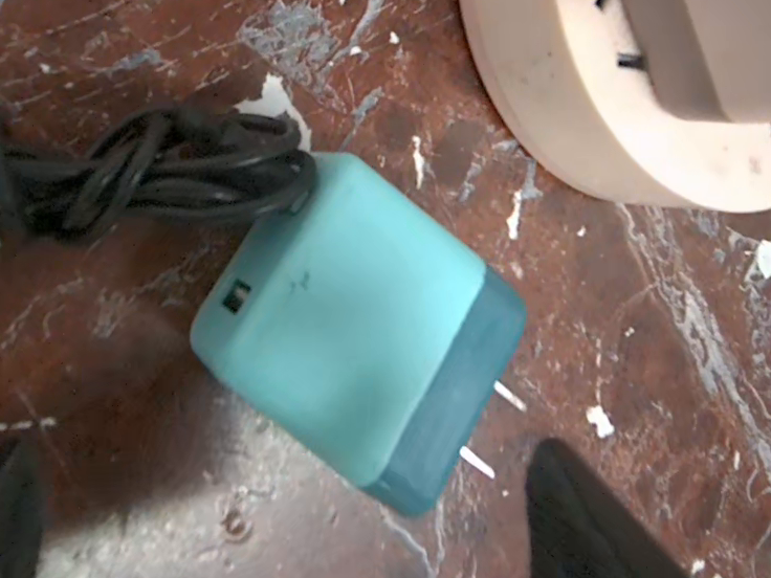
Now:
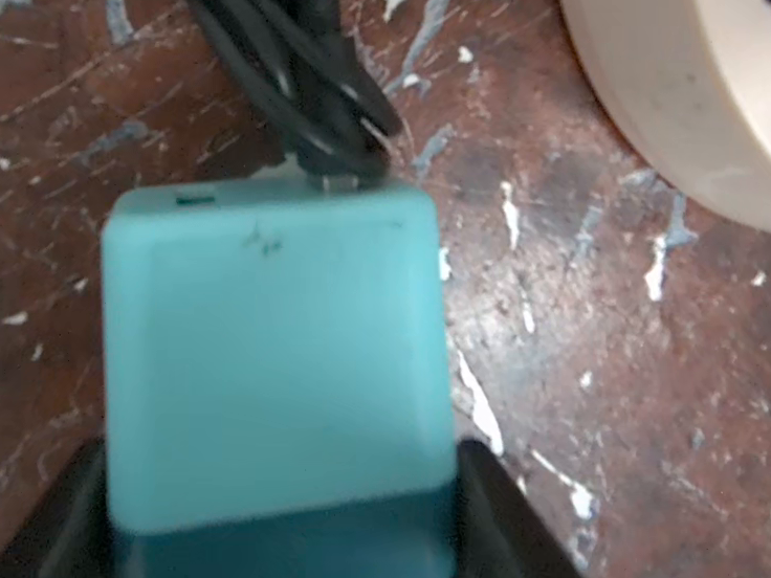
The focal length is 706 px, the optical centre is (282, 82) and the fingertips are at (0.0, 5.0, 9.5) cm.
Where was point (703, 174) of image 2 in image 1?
[549, 141]
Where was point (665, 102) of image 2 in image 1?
[530, 76]
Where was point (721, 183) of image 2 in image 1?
[560, 149]
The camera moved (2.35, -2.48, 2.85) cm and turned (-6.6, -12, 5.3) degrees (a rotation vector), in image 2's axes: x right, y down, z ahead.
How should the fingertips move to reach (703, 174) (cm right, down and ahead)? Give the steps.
Same point in image 1: (549, 141)
Lens distortion: small
Corrected for the turn = (549, 141) rotated by (6.6, 12, -5.3) degrees = (736, 26)
Shift in y = 26 - 174 = -148 px
Pixels from centre = 26 - 82 = -56 px
Depth = (focal length × move down - pixels from centre × move ahead) / shift = (706 × (-2.48) - (-56) × 2.85) / (-148) = (-1750.88 - (-159.6)) / (-148) = -1591.28 / (-148) = 10.8 cm
Right of the camera = (x - centre x) × depth / focal length = (703 - 282) × 10.8 / 706 = 6.4 cm
Down from the camera = (y - centre y) × depth / focal length = (174 - 82) × 10.8 / 706 = 1.4 cm
Offset = (right, down, depth) - fingertips = (6.4, 1.4, 10.8) - (0.0, 5.0, 9.5) = (6.4, -3.6, 1.3) cm
Would closing now pinch that exact spot? no
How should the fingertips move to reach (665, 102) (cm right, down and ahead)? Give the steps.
Same point in image 1: (530, 76)
Lens distortion: small
Corrected for the turn = (530, 76) rotated by (6.6, 12, -5.3) degrees = (710, -44)
Shift in y = -44 - 102 = -146 px
Pixels from centre = -44 - 82 = -126 px
Depth = (focal length × move down - pixels from centre × move ahead) / shift = (706 × (-2.48) - (-126) × 2.85) / (-146) = (-1750.88 - (-359.1)) / (-146) = -1391.78 / (-146) = 9.5 cm
Right of the camera = (x - centre x) × depth / focal length = (665 - 282) × 9.5 / 706 = 5.2 cm
Down from the camera = (y - centre y) × depth / focal length = (102 - 82) × 9.5 / 706 = 0.3 cm
Offset = (right, down, depth) - fingertips = (5.2, 0.3, 9.5) - (0.0, 5.0, 9.5) = (5.2, -4.7, 0.0) cm
Would closing now pinch that exact spot? no
